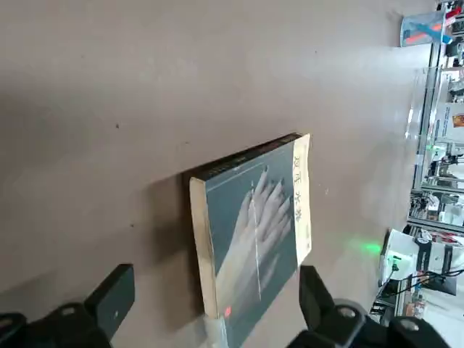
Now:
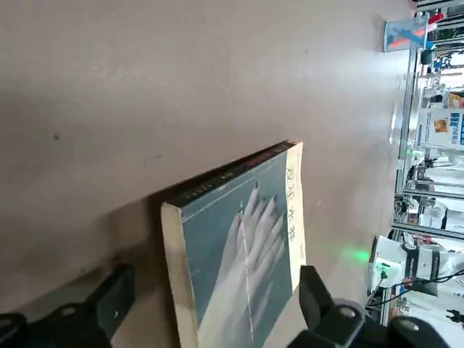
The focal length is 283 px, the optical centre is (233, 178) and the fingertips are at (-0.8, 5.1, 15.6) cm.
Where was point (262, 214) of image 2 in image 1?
[270, 194]
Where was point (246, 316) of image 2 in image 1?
[254, 278]
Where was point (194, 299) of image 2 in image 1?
[213, 252]
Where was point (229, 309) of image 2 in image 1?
[241, 268]
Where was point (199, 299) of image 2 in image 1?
[217, 253]
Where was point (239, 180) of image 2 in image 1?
[251, 163]
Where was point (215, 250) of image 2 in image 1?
[230, 218]
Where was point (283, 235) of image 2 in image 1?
[289, 215]
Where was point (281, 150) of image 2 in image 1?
[289, 140]
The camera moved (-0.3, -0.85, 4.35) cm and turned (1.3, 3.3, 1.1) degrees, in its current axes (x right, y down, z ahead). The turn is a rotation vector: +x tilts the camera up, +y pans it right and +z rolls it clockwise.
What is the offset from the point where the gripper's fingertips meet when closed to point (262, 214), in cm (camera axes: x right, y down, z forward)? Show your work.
Same point in image 1: (270, 194)
Lens distortion: small
With the camera's turn undone = (270, 194) rotated by (-1.3, -3.3, -1.1) degrees = (254, 200)
Disparity in y = 200 - 214 = -14 px
Pixels from centre = 200 - 178 = 22 px
Depth = (focal length · move down - pixels from centre · move ahead) / disparity = (283 · (-0.85) - 22 · 4.35) / (-14) = (-240.55 - 95.7) / (-14) = -336.25 / (-14) = 24.0 cm
Right of the camera = (x - centre x) · depth / focal length = (262 - 233) · 24.0 / 283 = 2.5 cm
Down from the camera = (y - centre y) · depth / focal length = (214 - 178) · 24.0 / 283 = 3.1 cm
From the fingertips = (right, down, depth) - fingertips = (2.5, 3.1, 24.0) - (-0.8, 5.1, 15.6) = (3.3, -2.0, 8.4) cm
Between the fingers? no
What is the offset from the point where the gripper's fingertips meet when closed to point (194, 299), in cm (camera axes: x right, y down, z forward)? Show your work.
Same point in image 1: (213, 252)
Lens distortion: small
With the camera's turn undone = (213, 252) rotated by (-1.3, -3.3, -1.1) degrees = (198, 260)
Disparity in y = 260 - 299 = -39 px
Pixels from centre = 260 - 178 = 82 px
Depth = (focal length · move down - pixels from centre · move ahead) / disparity = (283 · (-0.85) - 82 · 4.35) / (-39) = (-240.55 - 356.7) / (-39) = -597.25 / (-39) = 15.3 cm
Right of the camera = (x - centre x) · depth / focal length = (194 - 233) · 15.3 / 283 = -2.1 cm
Down from the camera = (y - centre y) · depth / focal length = (299 - 178) · 15.3 / 283 = 6.5 cm
From the fingertips = (right, down, depth) - fingertips = (-2.1, 6.5, 15.3) - (-0.8, 5.1, 15.6) = (-1.3, 1.4, -0.3) cm
Between the fingers? maybe
